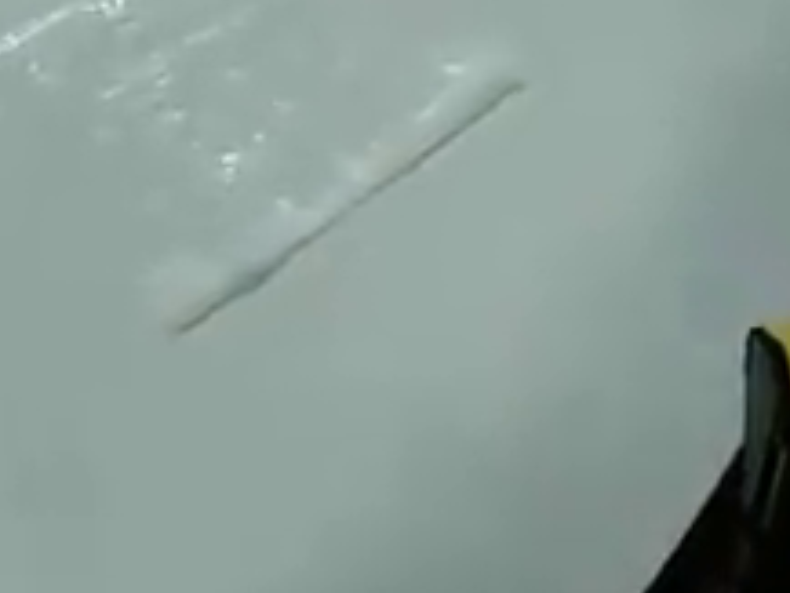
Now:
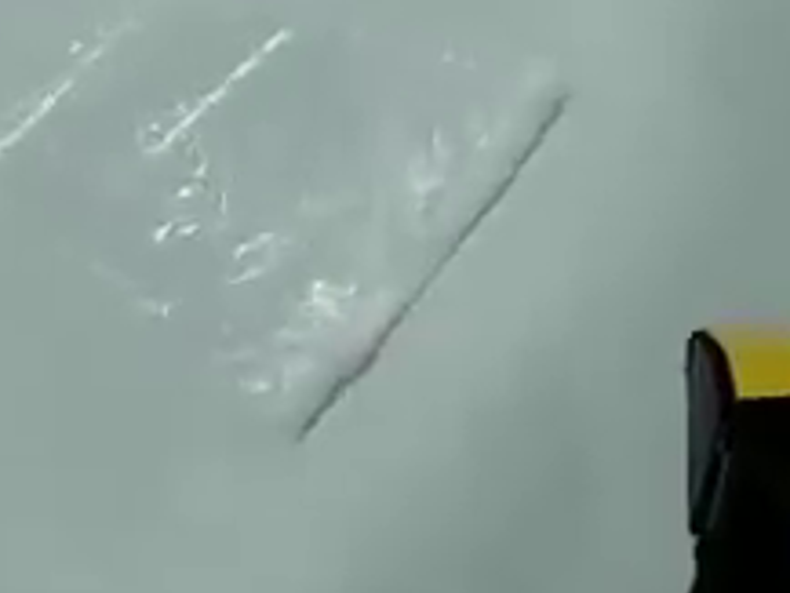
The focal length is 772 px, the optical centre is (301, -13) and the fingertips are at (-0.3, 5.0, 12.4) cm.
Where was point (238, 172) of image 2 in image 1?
[203, 106]
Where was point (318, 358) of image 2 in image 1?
[223, 266]
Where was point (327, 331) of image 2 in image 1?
[241, 246]
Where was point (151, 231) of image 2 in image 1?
[107, 146]
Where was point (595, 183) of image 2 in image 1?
[527, 160]
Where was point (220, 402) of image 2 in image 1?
[133, 297]
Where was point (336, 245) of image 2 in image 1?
[271, 176]
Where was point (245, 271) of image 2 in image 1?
[184, 187]
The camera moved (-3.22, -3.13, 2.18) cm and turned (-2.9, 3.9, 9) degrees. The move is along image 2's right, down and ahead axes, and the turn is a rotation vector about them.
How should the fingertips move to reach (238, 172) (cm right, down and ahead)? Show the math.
Same point in image 1: (203, 106)
Lens distortion: small
With the camera's turn undone = (203, 106) rotated by (2.9, -3.9, -9) degrees = (167, 85)
Shift in y = 85 − 172 = -87 px
Pixels from centre = 85 − (-13) = 98 px
Depth = (focal length × move down − pixels from centre × move ahead) ÷ shift = (772 × (-3.13) − 98 × 2.18) ÷ (-87) = (-2416.36 − 213.64) ÷ (-87) = -2630 ÷ (-87) = 30.2 cm
Right of the camera ≈ -2.5 cm
Down from the camera ≈ 7.4 cm
From the fingertips = (right, down, depth) − fingertips = (-2.5, 7.4, 30.2) − (-0.3, 5.0, 12.4) = (-2.2, 2.4, 17.8) cm
Between the fingers? no
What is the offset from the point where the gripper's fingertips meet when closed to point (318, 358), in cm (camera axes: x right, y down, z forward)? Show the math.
Same point in image 1: (223, 266)
Lens distortion: too large to triangulate
Estimated depth ≈ 22.2 cm
Right of the camera ≈ 0.5 cm
Down from the camera ≈ 11.6 cm
From the fingertips = (right, down, depth) − fingertips = (0.5, 11.6, 22.2) − (-0.3, 5.0, 12.4) = (0.8, 6.6, 9.8) cm
Between the fingers? no
